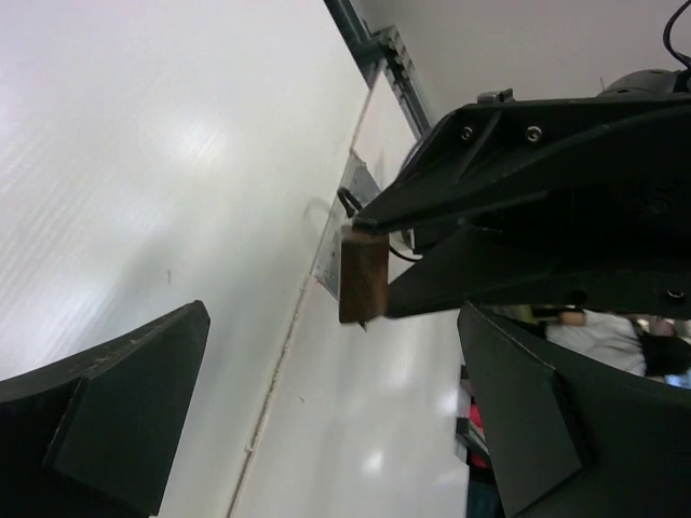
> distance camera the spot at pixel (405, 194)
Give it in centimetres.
16.2 cm
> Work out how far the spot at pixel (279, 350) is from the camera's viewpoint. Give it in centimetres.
40.8 cm
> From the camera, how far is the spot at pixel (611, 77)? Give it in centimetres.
75.9 cm
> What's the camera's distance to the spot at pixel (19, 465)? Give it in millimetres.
65 mm
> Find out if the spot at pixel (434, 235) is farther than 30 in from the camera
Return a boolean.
False
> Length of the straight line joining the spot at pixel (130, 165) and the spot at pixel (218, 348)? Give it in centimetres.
15.4 cm
